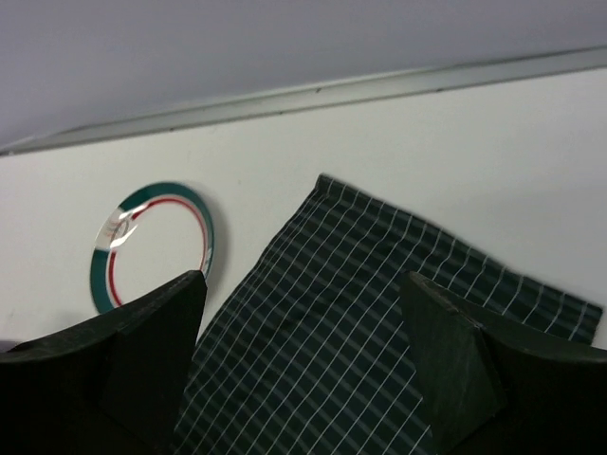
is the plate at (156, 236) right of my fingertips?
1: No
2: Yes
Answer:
1
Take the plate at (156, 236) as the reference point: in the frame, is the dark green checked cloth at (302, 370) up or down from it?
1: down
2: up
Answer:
1
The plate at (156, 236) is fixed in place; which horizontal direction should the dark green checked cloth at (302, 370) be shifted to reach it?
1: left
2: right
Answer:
1
